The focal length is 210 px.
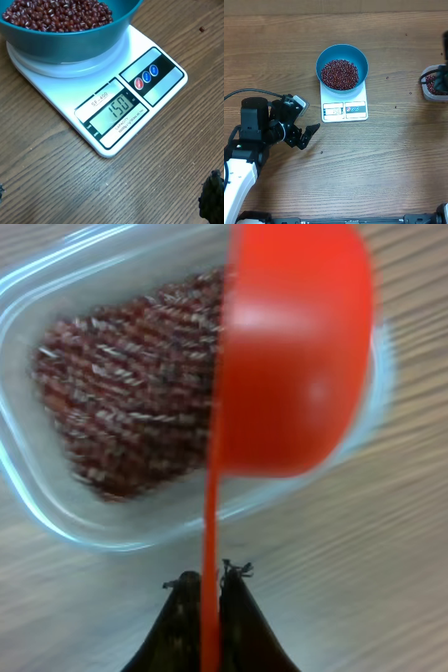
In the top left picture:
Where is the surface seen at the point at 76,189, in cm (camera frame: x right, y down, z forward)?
(-3.5, 7.7, 21.1)

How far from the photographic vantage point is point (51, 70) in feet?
0.740

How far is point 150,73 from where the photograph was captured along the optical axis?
260 mm

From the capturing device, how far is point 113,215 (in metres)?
0.205

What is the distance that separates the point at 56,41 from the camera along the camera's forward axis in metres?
0.171

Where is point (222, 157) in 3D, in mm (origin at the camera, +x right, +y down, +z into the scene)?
(124, 51, 243)

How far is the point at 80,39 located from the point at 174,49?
181 mm

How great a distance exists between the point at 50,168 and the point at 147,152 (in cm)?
10.5

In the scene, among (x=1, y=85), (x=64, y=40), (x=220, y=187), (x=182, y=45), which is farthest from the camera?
(x=182, y=45)

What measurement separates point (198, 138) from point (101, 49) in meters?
0.151

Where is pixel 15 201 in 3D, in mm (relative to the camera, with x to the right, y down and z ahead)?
(-92, 85, 200)

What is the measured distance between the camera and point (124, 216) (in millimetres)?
205

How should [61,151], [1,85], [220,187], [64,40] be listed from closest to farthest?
[220,187]
[64,40]
[61,151]
[1,85]

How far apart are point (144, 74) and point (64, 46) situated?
11.3 centimetres

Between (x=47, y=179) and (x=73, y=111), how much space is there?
0.074 metres

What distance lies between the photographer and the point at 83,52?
197 mm

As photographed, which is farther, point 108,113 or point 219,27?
point 219,27

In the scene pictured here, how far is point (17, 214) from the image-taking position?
0.641 feet

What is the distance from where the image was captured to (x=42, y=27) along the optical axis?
0.722 ft

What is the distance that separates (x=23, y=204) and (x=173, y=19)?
0.323 meters

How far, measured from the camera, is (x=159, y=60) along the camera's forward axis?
269 mm

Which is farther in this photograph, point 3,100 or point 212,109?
point 212,109

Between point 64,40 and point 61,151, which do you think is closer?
point 64,40
